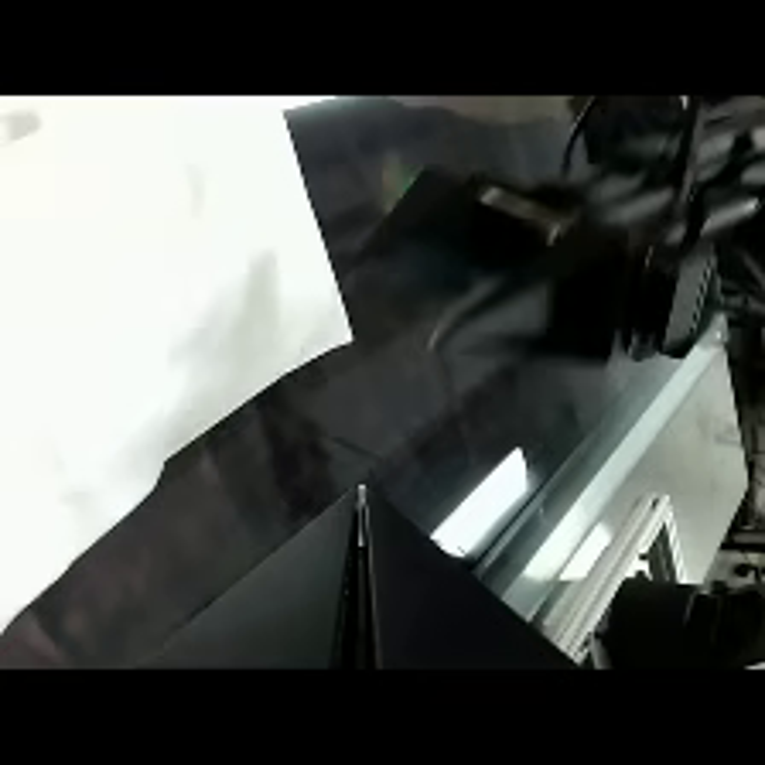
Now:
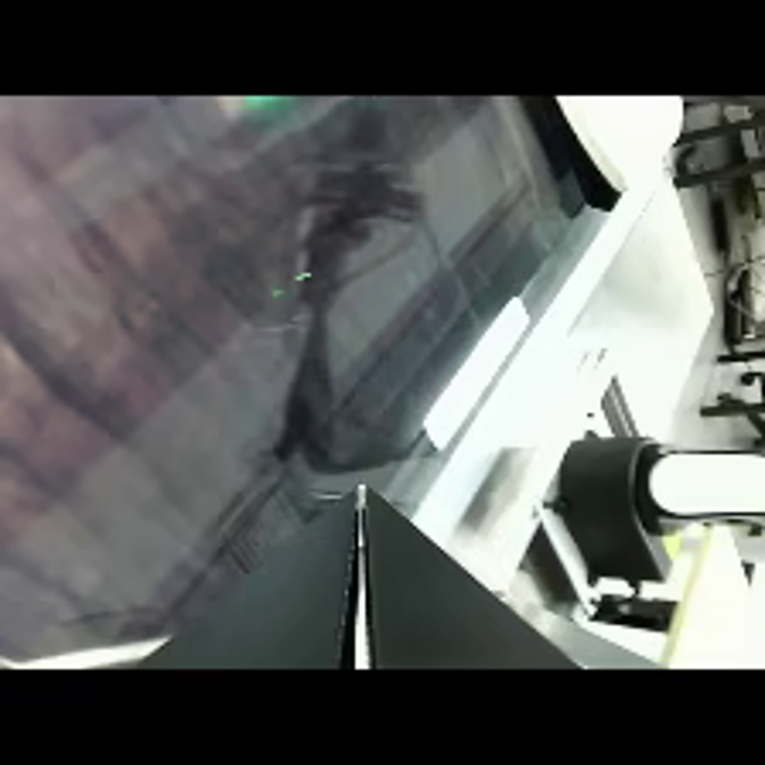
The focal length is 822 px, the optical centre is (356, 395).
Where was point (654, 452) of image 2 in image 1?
[707, 601]
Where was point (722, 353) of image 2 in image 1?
[721, 539]
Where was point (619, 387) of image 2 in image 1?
[666, 537]
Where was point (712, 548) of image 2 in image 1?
out of view
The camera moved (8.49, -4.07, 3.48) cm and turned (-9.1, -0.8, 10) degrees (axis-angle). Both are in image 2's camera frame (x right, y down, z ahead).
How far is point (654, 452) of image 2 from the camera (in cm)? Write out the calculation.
In image 1: (707, 601)
Lens distortion: small
Corrected for the turn = (707, 601) rotated by (9.1, 0.8, -10) degrees = (732, 405)
Parallax in x = 732 - 654 = 78 px
Pixels from centre = 732 - 356 = 376 px
Depth = (focal length * move right - pixels from centre * move ahead) / parallax = (822 * 8.49 - 376 * 3.48) / 78 = (6978.78 - 1308.48) / 78 = 5670.3 / 78 = 72.7 cm
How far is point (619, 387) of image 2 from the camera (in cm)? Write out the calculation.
In image 1: (666, 537)
Lens distortion: small
Corrected for the turn = (666, 537) rotated by (9.1, 0.8, -10) degrees = (685, 350)
Parallax in x = 685 - 619 = 66 px
Pixels from centre = 685 - 356 = 329 px
Depth = (focal length * move right - pixels from centre * move ahead) / parallax = (822 * 8.49 - 329 * 3.48) / 66 = (6978.78 - 1144.92) / 66 = 5833.86 / 66 = 88.4 cm
